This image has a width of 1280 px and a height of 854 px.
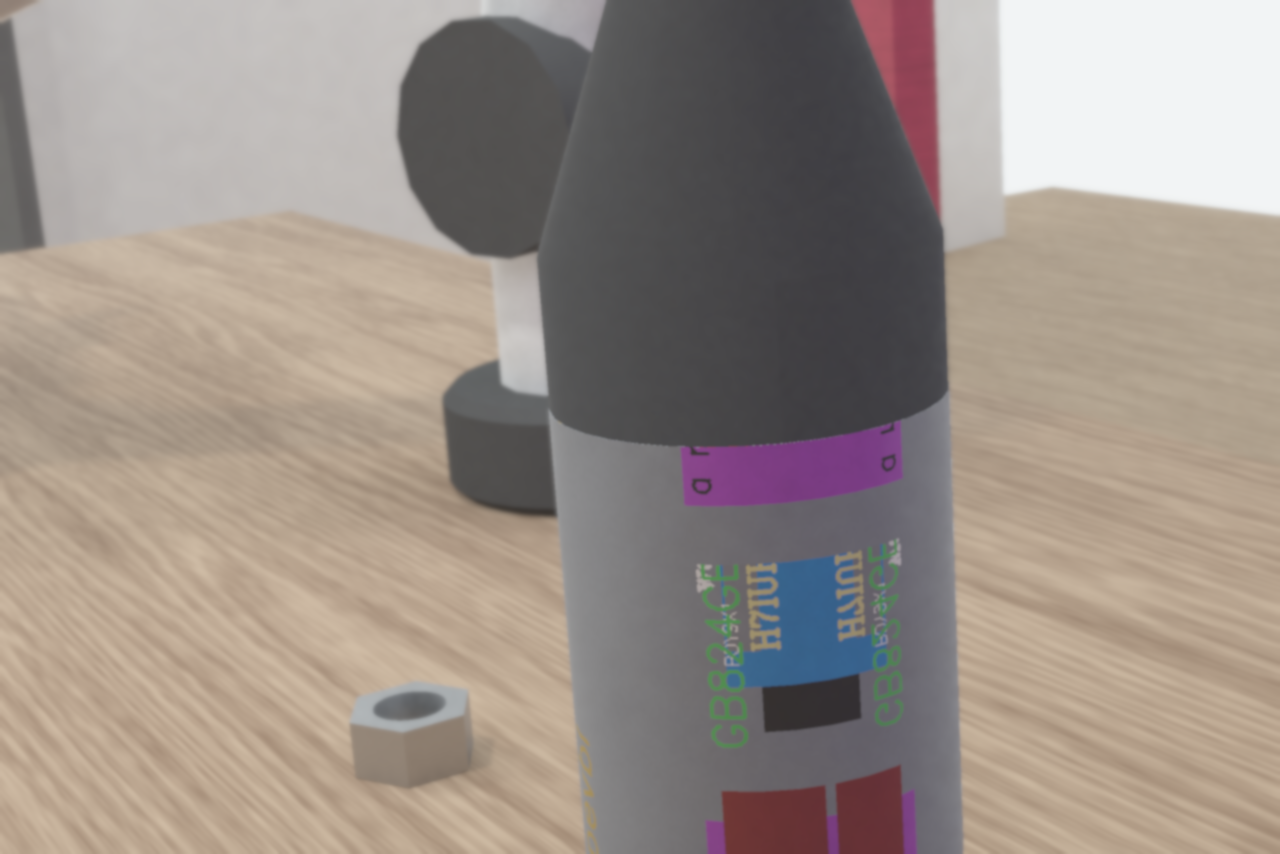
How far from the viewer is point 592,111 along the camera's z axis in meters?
0.284

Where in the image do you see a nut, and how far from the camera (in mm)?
[411, 734], 446 mm

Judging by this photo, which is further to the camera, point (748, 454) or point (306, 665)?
point (306, 665)

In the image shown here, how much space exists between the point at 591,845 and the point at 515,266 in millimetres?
343

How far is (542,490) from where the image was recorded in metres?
0.628

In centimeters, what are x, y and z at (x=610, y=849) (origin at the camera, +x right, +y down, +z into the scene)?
(-0.4, 6.4, 30.7)

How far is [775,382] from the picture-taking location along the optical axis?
27.4 cm

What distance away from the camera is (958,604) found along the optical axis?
0.535 meters

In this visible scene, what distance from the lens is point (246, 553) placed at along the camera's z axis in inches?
24.39

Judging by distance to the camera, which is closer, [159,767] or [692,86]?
[692,86]

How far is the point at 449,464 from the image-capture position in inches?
26.03

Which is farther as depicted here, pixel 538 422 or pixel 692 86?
pixel 538 422

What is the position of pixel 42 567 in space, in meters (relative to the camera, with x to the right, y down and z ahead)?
(-0.183, 0.043, 0.620)

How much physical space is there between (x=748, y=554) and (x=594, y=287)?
0.043 meters

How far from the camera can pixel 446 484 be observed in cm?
67.7

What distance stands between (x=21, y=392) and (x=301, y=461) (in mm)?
198

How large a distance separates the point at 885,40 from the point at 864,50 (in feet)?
4.720

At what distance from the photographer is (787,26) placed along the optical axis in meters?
0.274
